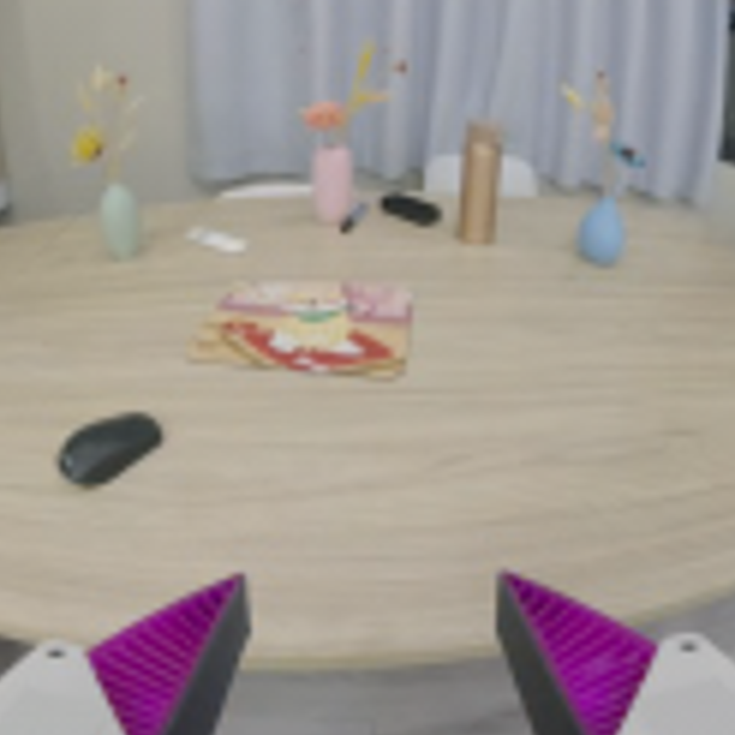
From the look of it, the dark computer mouse at (110, 451) is 421 millimetres from the camera.
The distance of the dark computer mouse at (110, 451) from the point at (212, 564) is about 146 millimetres.
The distance of the point at (116, 2) from the point at (331, 265) is about 1153 millimetres.
The camera is separated from the brown box at (475, 182) by 821 millimetres.
From the look of it, the light wooden table at (367, 498) is 423 millimetres from the camera.
The depth at the point at (421, 164) is 1488 millimetres.
The camera is separated from the point at (212, 564) by 363 millimetres.
